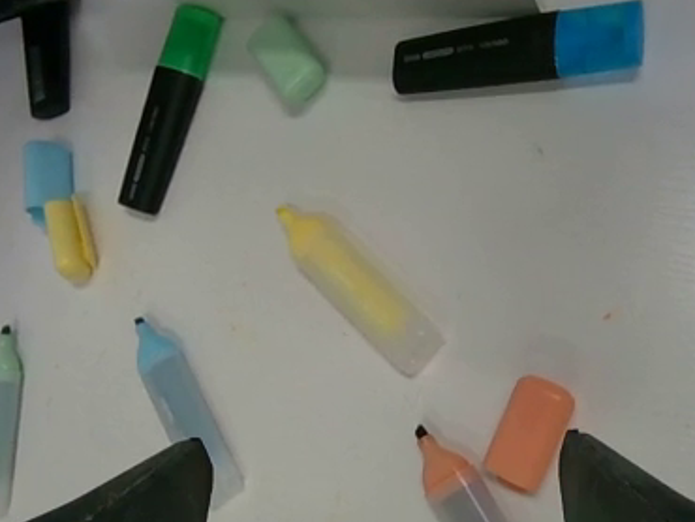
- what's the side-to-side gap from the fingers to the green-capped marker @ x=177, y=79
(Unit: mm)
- 109 millimetres left
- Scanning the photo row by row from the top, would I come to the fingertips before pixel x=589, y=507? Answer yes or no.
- Yes
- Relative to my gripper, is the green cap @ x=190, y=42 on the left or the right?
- Left
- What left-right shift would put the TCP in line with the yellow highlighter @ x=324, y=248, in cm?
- 3.2 centimetres left
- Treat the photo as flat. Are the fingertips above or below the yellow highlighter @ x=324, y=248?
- Below
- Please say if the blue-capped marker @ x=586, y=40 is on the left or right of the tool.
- Right
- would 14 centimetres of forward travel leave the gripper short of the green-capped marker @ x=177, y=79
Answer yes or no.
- Yes
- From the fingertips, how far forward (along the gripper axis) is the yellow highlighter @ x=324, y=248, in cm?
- Approximately 16.6 centimetres
